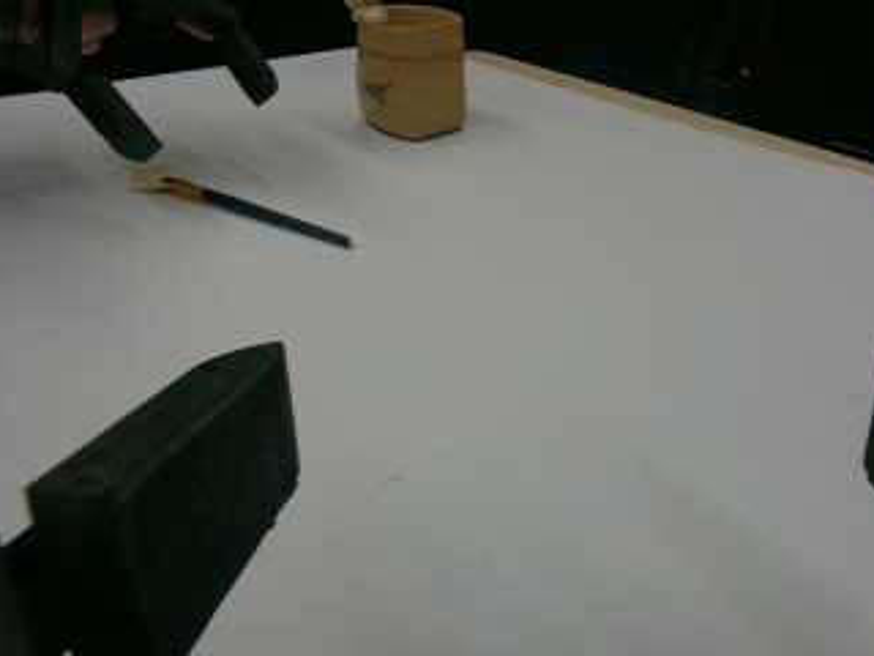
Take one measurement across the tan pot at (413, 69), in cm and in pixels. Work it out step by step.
Real span ≈ 7.5 cm
Edges: (355, 72), (462, 68)
Span in the image = √((462 − 355)² + (72 − 68)²) = 107 px
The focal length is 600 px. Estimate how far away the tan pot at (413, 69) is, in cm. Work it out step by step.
Depth = focal length × real span / span in the image = 600 × 7.5 / 107 = 42.1 cm
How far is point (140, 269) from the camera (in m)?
0.288
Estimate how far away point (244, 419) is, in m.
0.075
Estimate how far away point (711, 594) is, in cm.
15.9
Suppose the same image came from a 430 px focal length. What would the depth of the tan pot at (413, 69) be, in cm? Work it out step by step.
Depth = focal length × real span / span in the image = 430 × 7.5 / 107 = 30.1 cm
